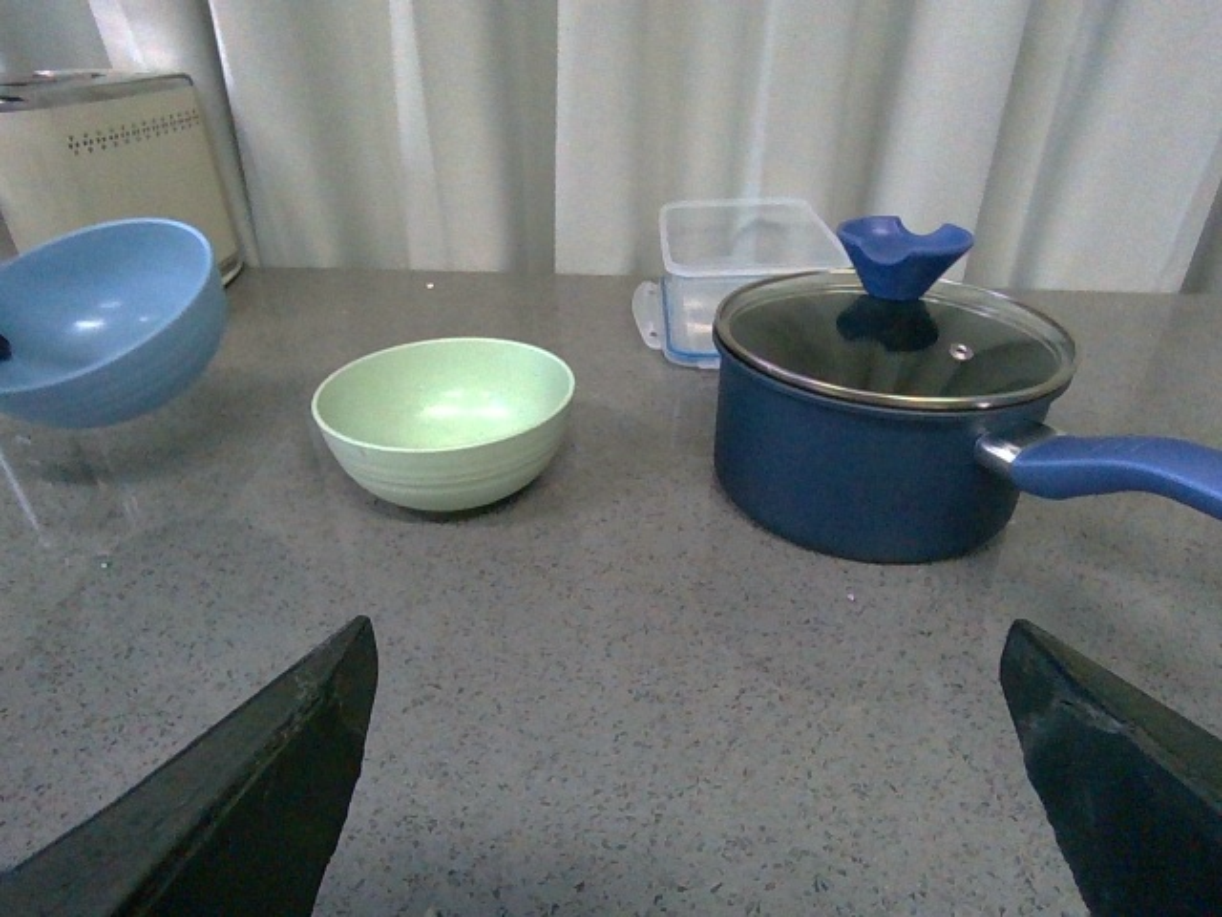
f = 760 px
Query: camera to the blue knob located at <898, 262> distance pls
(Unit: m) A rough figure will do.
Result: 0.34m
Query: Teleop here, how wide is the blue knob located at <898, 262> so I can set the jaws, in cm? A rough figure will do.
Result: 5cm
